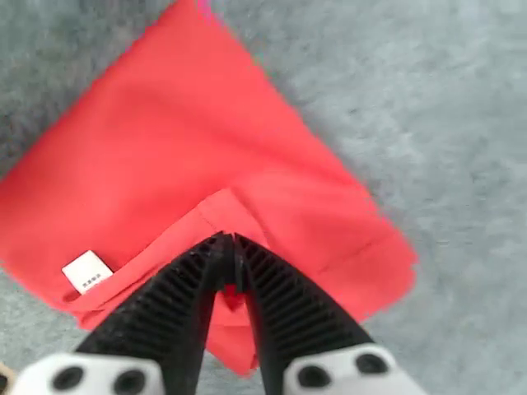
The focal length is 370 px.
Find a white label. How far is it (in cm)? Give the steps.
Position in the image: (85, 271)
Opposite edges: (77, 258), (95, 283)
Size in pixels = sqrt((95 - 77)^2 + (283 - 258)^2) = 31 px
Actual size: about 1.6 cm
Depth = focal length * actual size / size in pixels = 370 * 1.6 / 31 = 19.1 cm
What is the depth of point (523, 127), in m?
0.197
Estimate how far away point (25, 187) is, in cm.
17.8
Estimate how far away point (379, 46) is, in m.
0.178
